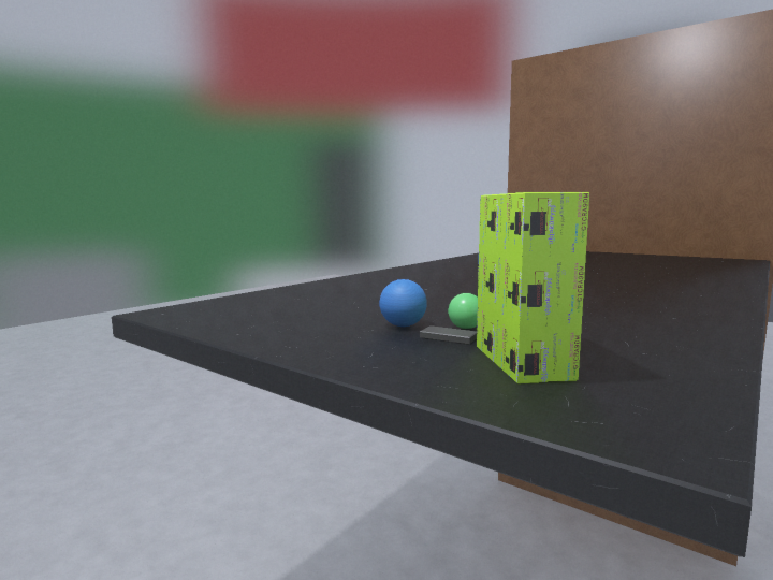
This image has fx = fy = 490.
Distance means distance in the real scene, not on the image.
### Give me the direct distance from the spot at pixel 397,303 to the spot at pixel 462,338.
84 mm.

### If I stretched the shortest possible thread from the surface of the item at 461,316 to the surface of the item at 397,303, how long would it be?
25 mm.

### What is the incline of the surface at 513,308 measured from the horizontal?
90°.

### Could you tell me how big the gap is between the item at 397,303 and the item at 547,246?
84 mm.

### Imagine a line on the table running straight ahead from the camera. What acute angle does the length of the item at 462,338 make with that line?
61°.

